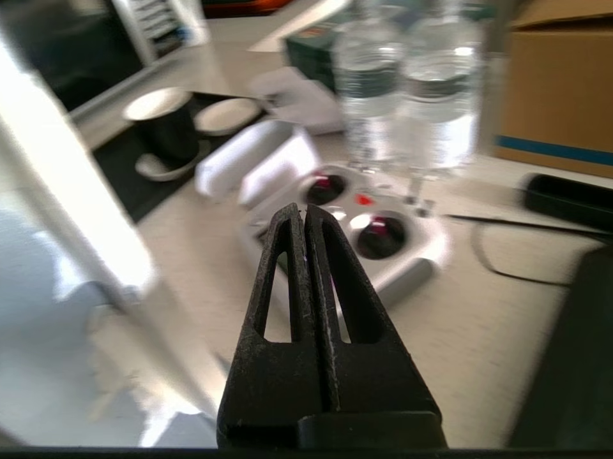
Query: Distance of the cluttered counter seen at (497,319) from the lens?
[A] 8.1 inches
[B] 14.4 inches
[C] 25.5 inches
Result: B
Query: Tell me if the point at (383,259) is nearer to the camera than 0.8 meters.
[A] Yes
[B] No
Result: A
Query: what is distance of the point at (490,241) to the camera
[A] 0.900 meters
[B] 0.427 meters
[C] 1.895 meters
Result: B
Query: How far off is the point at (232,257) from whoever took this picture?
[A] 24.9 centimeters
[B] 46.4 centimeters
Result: B
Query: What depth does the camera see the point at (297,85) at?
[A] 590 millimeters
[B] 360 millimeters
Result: A
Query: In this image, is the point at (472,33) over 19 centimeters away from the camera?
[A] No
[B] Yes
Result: B
